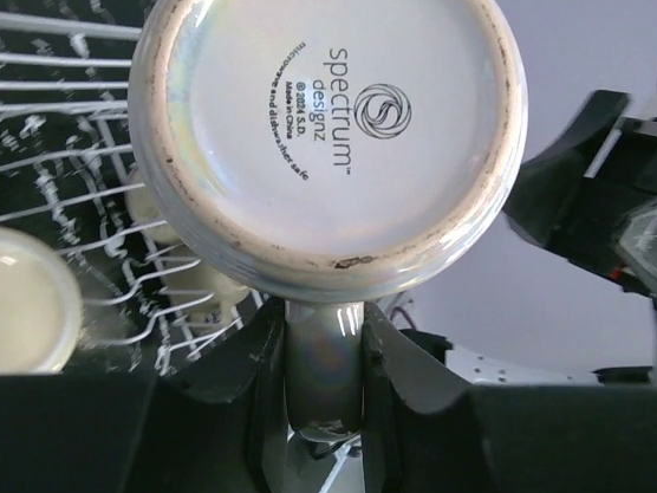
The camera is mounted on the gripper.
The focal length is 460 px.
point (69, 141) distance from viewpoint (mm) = 373
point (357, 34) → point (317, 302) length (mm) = 55
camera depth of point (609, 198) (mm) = 258
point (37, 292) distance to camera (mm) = 223
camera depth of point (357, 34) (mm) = 90
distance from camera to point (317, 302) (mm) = 99
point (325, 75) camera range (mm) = 91
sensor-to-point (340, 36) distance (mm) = 90
